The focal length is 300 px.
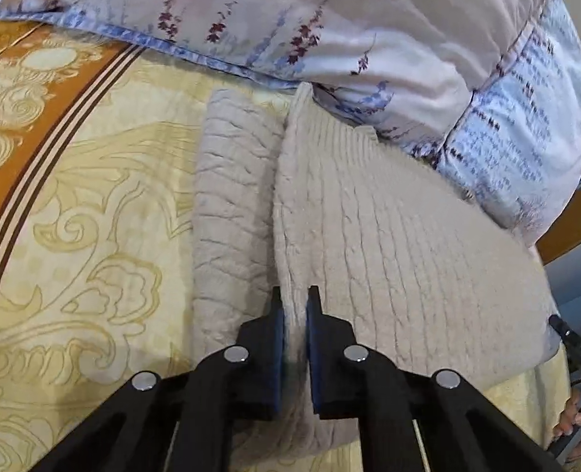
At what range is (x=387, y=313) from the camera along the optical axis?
0.151 m

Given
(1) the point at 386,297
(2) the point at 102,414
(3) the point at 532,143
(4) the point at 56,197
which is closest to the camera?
(2) the point at 102,414

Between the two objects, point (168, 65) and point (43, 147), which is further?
point (168, 65)

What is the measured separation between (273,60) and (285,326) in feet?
0.639

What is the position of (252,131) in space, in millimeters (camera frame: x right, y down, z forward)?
(-22, -59, 163)

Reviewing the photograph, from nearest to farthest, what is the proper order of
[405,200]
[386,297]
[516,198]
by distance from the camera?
1. [386,297]
2. [405,200]
3. [516,198]

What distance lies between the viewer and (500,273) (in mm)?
268

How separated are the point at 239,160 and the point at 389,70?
16.8cm

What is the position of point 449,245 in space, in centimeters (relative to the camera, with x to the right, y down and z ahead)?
(13.4, 0.9, 22.7)

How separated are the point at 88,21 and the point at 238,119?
0.163 m

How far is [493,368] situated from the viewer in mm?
185

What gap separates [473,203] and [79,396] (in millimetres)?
422

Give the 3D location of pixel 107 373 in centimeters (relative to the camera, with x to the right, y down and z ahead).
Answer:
(-6.8, 5.2, 8.8)

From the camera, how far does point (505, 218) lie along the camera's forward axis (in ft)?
1.287

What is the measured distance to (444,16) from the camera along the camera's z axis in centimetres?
18.6

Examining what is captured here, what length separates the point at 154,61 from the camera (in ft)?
0.591

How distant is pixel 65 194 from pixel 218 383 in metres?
0.111

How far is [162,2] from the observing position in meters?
0.142

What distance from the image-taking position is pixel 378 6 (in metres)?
0.174

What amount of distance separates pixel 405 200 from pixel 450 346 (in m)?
0.119

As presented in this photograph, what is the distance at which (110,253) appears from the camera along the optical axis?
111 mm

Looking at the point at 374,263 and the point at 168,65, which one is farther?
the point at 168,65

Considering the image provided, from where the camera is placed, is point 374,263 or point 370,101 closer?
point 374,263
